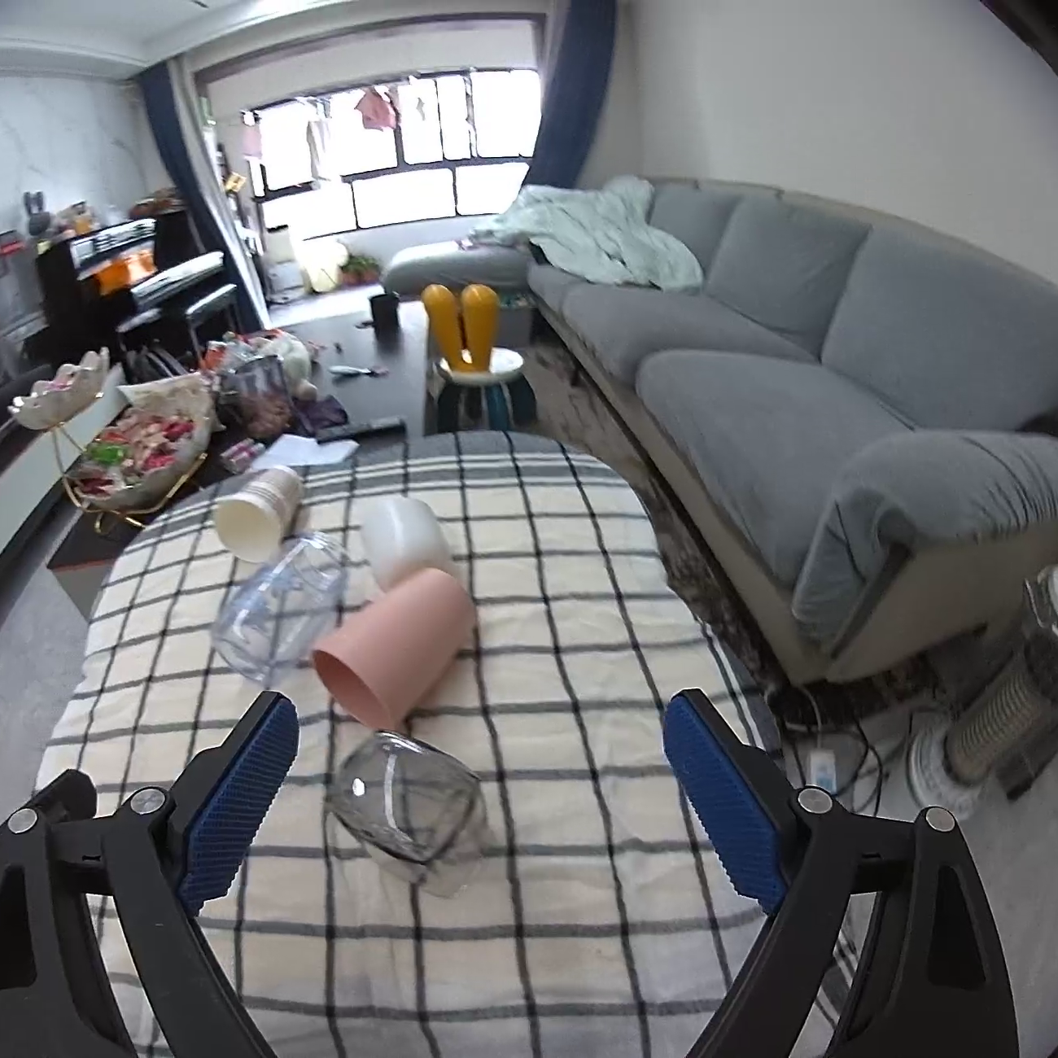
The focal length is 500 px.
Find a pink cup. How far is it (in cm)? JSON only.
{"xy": [389, 652], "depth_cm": 29.9}
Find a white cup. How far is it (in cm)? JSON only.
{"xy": [253, 519], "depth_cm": 43.1}
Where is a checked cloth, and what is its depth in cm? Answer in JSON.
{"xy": [601, 931], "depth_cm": 21.5}
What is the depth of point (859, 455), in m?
0.444
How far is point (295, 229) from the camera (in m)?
3.652
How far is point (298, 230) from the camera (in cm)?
370.9
